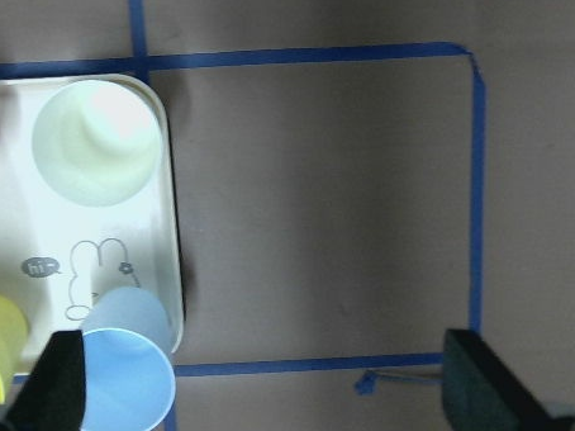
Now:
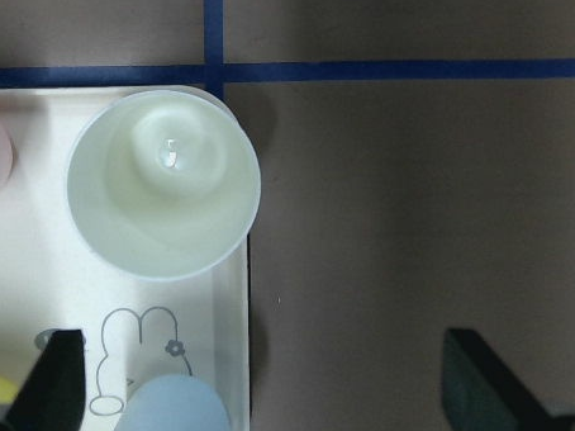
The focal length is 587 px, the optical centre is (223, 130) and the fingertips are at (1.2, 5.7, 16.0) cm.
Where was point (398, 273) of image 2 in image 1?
[287, 208]
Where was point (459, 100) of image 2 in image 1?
[323, 78]
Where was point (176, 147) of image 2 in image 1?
[113, 119]
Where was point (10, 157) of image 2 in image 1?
out of view
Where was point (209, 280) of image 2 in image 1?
[148, 218]
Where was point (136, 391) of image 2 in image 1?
[98, 300]
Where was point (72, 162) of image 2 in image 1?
[35, 133]
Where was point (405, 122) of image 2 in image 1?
[285, 95]
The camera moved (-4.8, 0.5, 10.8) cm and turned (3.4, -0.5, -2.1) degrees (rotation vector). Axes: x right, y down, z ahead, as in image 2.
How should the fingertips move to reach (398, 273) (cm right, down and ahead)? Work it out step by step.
In image 1: (287, 208)
Lens distortion: small
With the camera's turn undone = (287, 208) rotated by (-3.4, 0.5, 2.1) degrees = (289, 246)
Disparity in x = 289 - 398 = -109 px
Pixels from centre = 289 - 223 = 66 px
Depth = (focal length * move right - pixels from centre * move ahead) / disparity = (587 * (-4.8) - 66 * 10.8) / (-109) = (-2817.6 - 712.8) / (-109) = -3530.4 / (-109) = 32.4 cm
Right of the camera = (x - centre x) * depth / focal length = (398 - 223) * 32.4 / 587 = 9.7 cm
Down from the camera = (y - centre y) * depth / focal length = (273 - 130) * 32.4 / 587 = 7.9 cm
From the fingertips = (right, down, depth) - fingertips = (9.7, 7.9, 32.4) - (1.2, 5.7, 16.0) = (8.5, 2.2, 16.4) cm
Between the fingers? no
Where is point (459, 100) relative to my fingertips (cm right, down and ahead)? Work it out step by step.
In image 1: (323, 78)
Lens distortion: small
With the camera's turn undone = (323, 78) rotated by (-3.4, 0.5, 2.1) degrees = (329, 117)
Disparity in x = 329 - 459 = -130 px
Pixels from centre = 329 - 223 = 106 px
Depth = (focal length * move right - pixels from centre * move ahead) / disparity = (587 * (-4.8) - 106 * 10.8) / (-130) = (-2817.6 - 1144.8) / (-130) = -3962.4 / (-130) = 30.5 cm
Right of the camera = (x - centre x) * depth / focal length = (459 - 223) * 30.5 / 587 = 12.3 cm
Down from the camera = (y - centre y) * depth / focal length = (100 - 130) * 30.5 / 587 = -1.6 cm
From the fingertips = (right, down, depth) - fingertips = (12.3, -1.6, 30.5) - (1.2, 5.7, 16.0) = (11.1, -7.3, 14.5) cm
Between the fingers? no
